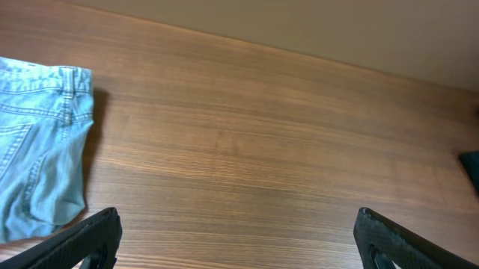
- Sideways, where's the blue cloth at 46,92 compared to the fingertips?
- 0.291 meters left
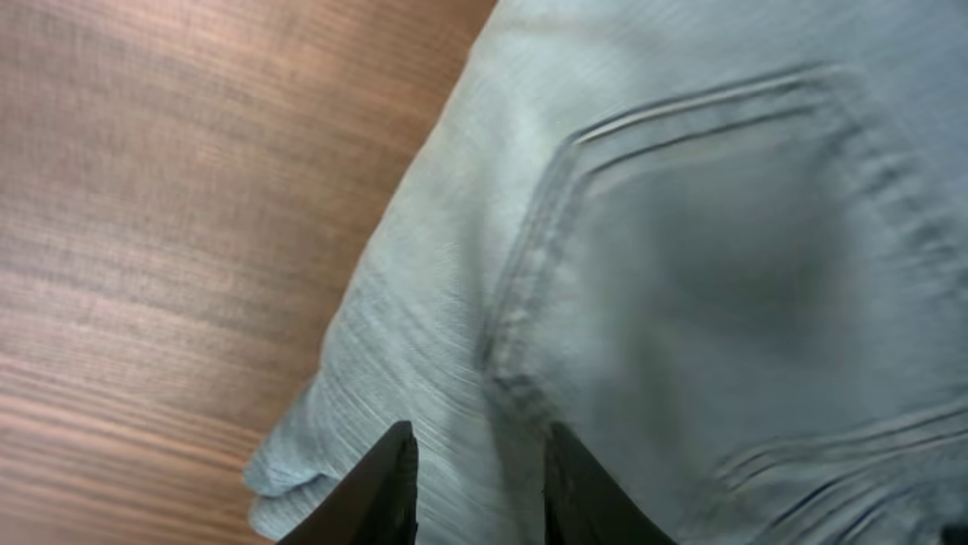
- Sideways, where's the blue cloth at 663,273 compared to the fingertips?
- 0.063 meters right
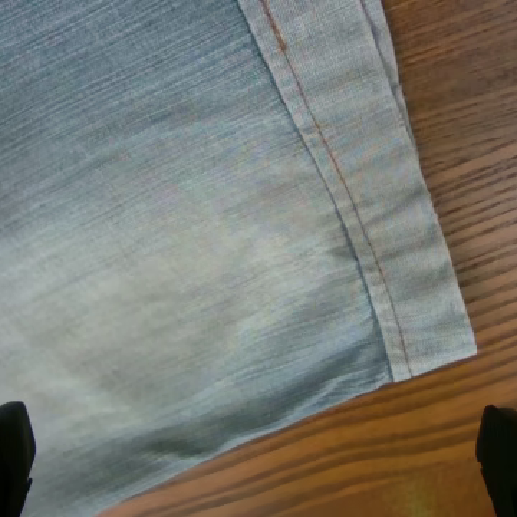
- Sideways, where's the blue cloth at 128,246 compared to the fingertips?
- 0.053 meters left
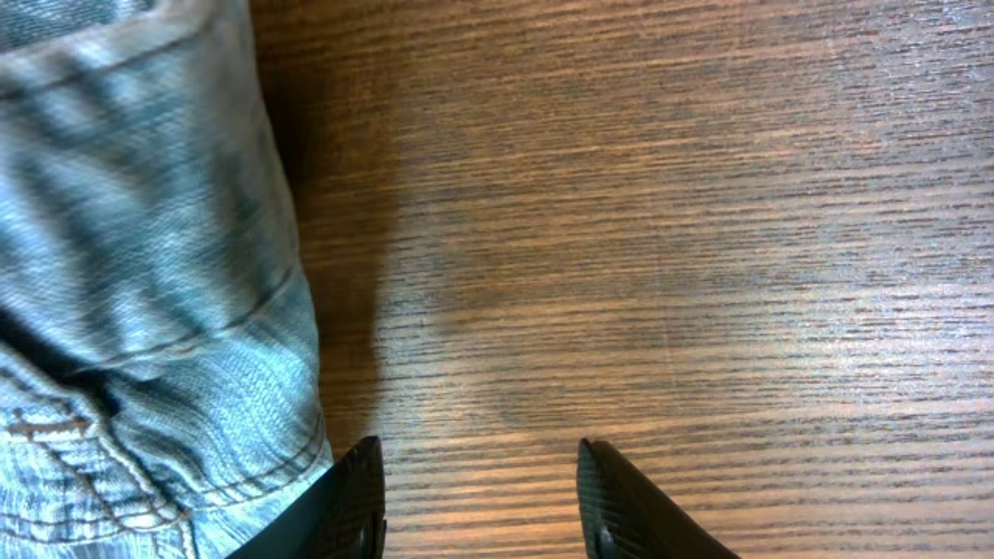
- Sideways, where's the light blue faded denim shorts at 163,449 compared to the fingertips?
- 0.058 meters left
